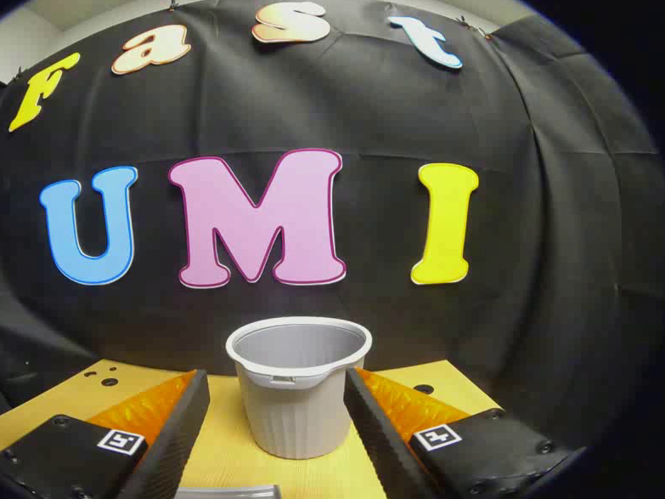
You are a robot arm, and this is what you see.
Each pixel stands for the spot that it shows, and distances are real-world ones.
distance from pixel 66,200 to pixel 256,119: 22 inches
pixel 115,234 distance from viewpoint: 19 inches
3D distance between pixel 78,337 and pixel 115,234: 16 inches
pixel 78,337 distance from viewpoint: 19 inches
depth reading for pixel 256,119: 21 inches
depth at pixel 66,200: 17 inches
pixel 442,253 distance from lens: 24 inches
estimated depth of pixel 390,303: 24 inches
